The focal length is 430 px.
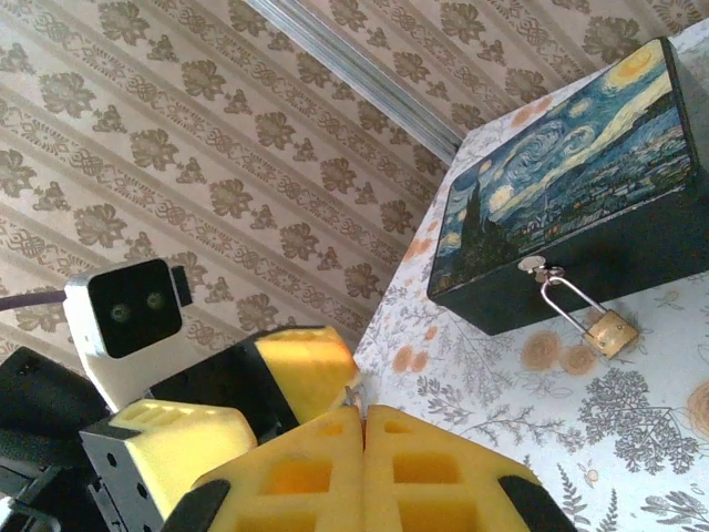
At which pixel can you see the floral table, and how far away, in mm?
(665, 443), 267 mm

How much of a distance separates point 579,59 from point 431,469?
0.648 m

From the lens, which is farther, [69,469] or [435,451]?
[69,469]

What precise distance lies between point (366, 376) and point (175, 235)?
36.8cm

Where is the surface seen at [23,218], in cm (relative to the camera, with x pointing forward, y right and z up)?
(60.2, -47.0, 6.6)

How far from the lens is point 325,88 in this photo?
78.0 centimetres

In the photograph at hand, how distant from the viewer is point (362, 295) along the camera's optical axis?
2.622ft

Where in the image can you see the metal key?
[355,396]

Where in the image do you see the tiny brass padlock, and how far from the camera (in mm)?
(612,330), 317 mm

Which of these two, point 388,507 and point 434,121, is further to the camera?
point 434,121

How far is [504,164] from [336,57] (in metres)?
0.459

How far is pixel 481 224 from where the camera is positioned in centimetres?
41.9

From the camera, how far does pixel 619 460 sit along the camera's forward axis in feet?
0.931

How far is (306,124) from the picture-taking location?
0.766 m

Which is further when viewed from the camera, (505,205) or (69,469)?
(505,205)

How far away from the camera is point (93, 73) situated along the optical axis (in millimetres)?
641

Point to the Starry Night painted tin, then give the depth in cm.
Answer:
(565,177), 34.8 cm

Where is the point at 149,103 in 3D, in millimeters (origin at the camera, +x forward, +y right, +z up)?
(668, -325, 252)

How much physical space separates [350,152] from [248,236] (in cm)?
24.4

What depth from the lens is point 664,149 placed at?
278 millimetres

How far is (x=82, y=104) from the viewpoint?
634 mm
